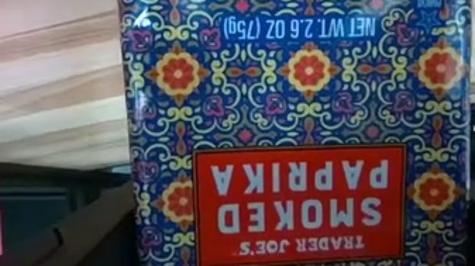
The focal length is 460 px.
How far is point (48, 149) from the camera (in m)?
0.336
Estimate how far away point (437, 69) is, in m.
0.075
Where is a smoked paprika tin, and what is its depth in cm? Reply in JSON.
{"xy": [296, 33], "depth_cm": 7.3}
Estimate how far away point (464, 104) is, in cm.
7.7
